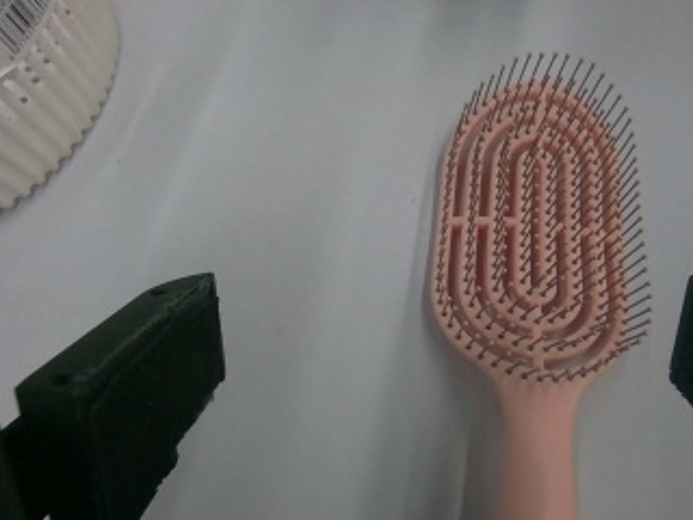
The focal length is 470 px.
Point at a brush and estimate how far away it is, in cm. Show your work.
Pixel: (538, 232)
Opposite edges: (429, 287), (648, 287)
Size in the image = 648 - 429 = 219 px
True size: about 8.2 cm
Depth = focal length * true size / size in the image = 470 * 8.2 / 219 = 17.6 cm
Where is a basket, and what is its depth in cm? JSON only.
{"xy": [11, 109], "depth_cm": 16.6}
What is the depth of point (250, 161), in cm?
20.2
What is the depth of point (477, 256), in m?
0.174
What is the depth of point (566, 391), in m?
0.143
